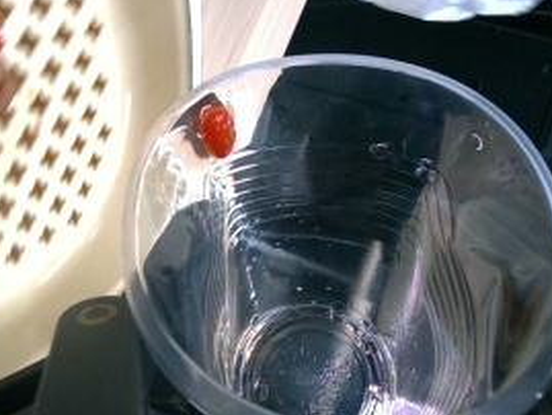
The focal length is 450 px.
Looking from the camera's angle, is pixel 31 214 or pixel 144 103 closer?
pixel 31 214

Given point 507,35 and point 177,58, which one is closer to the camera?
point 177,58

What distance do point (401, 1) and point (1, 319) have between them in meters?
0.236

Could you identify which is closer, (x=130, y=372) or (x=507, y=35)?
(x=130, y=372)

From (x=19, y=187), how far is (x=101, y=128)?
0.037 metres

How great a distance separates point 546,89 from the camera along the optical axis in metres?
1.704

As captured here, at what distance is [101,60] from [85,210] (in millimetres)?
56

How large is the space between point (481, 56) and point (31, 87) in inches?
72.27

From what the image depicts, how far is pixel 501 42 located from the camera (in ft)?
5.424

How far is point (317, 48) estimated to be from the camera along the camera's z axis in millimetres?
1748

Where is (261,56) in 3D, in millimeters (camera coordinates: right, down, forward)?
(-16, -172, 506)

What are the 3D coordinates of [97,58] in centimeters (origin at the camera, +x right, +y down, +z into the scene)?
(-6.1, -5.1, 15.2)

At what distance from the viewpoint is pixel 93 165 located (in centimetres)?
16.8

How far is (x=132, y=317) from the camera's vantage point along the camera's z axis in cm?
7.2

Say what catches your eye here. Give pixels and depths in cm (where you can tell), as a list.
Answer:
- cup (345, 266)
- colander (7, 227): 14.2 cm

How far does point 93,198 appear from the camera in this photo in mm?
173

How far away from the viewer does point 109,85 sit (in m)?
0.161

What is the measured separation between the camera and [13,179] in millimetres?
138
